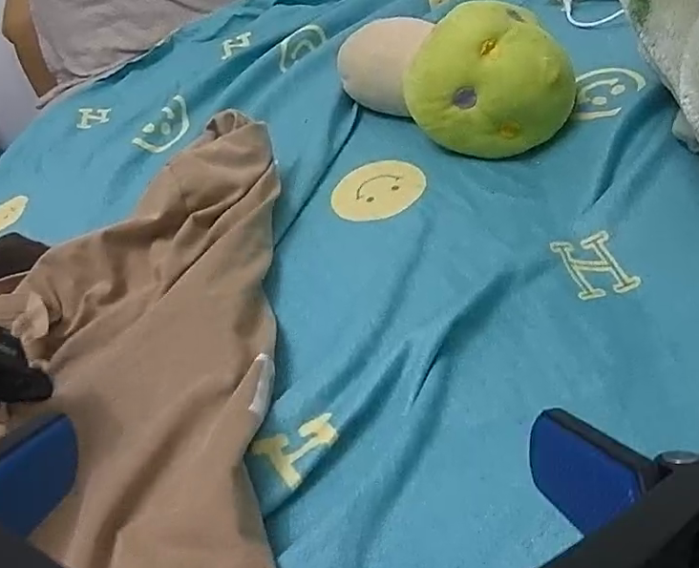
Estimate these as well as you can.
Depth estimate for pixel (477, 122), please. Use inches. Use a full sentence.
Pixel (477, 122) has a depth from the camera of 18 inches.
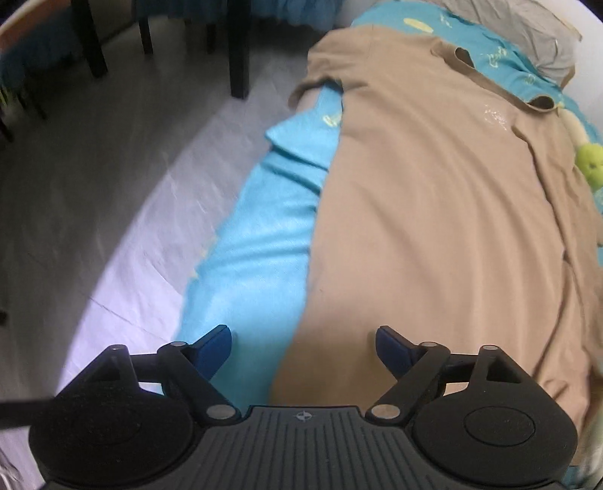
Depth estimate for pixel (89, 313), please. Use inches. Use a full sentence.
Pixel (89, 313) has a depth from the camera of 20 inches.
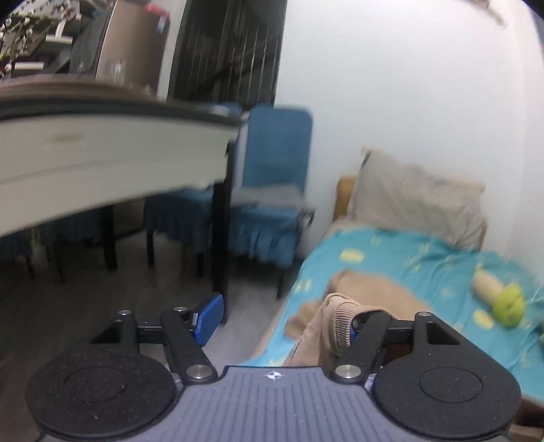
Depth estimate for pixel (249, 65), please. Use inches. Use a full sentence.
Pixel (249, 65) has a depth from the camera of 54 inches.
